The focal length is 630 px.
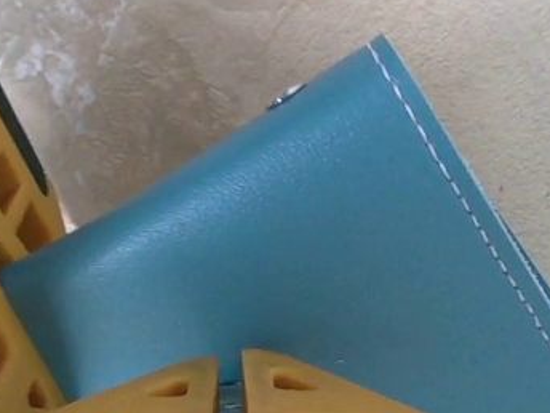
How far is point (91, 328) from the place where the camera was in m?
0.096

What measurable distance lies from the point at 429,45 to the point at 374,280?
53 mm

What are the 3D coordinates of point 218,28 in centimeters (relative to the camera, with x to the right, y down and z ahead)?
(-1.3, -4.0, 13.7)

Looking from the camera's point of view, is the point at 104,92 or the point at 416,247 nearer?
the point at 416,247

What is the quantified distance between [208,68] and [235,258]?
6.3 centimetres

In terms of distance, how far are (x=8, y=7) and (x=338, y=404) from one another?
5.44 inches

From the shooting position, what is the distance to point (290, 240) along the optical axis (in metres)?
0.087

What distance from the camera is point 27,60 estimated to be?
15.9 cm

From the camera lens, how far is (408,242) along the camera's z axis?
0.287 feet

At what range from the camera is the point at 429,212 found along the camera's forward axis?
0.280ft

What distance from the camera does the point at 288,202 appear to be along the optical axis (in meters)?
0.085

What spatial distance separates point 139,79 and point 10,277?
65 millimetres

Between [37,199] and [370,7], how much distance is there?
7.5cm

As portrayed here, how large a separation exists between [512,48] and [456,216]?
0.045 meters

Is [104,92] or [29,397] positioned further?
[104,92]

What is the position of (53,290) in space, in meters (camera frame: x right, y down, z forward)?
(-0.033, 0.013, 0.094)

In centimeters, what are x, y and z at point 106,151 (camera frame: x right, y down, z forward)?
(-4.1, -1.3, 15.0)

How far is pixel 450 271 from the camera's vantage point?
0.293ft

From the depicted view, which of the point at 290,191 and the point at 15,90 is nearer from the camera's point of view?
the point at 290,191

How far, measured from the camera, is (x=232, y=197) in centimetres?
8.5

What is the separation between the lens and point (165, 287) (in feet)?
0.301
